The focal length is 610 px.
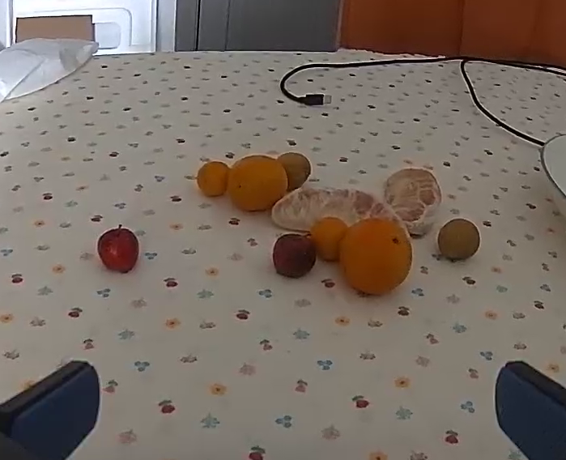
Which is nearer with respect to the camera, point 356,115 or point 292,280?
point 292,280

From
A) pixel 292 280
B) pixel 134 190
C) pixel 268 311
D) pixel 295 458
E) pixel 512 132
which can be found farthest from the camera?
pixel 512 132

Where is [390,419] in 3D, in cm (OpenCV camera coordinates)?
(5.0, 8.9, 27.0)

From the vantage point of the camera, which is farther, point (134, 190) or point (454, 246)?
point (134, 190)

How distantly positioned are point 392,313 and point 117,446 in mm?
167

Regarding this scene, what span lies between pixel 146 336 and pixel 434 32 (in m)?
0.794

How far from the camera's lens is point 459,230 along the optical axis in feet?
1.222

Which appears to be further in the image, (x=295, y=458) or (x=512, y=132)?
(x=512, y=132)

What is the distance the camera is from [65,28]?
5.554ft

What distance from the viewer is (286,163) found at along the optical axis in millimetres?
421

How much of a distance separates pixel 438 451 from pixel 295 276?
135 millimetres

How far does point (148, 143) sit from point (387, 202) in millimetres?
195

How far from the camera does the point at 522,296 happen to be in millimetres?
354

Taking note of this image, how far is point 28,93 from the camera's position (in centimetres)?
53.4

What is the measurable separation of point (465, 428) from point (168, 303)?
0.168 m

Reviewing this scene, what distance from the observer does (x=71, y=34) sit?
5.591 feet

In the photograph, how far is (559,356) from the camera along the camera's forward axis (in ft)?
1.023

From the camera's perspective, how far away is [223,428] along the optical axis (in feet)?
0.846

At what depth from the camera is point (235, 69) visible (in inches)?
24.70

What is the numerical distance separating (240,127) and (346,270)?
0.218 metres

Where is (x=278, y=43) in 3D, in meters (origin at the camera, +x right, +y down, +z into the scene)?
(-0.018, -0.614, 1.923)

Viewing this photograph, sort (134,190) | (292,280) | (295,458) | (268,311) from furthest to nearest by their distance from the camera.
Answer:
(134,190), (292,280), (268,311), (295,458)

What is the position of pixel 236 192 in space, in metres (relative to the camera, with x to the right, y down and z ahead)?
(-0.030, -0.024, 0.390)
